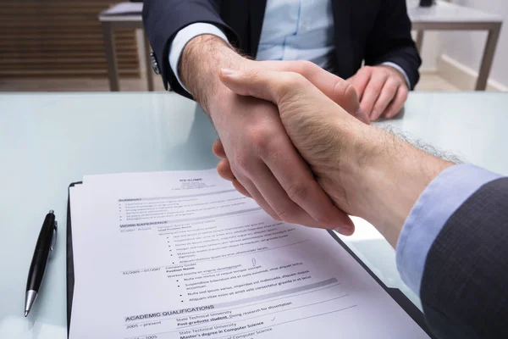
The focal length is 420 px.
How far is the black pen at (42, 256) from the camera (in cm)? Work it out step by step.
Opposite edges: (54, 212), (24, 313)
Physical span parallel to the image plane ≈ 10.6 cm
Span in the image = sqrt((54 - 24)^2 + (313 - 212)^2) = 105 px
Depth = focal length * physical span / span in the image = 420 * 10.6 / 105 = 42.4 cm
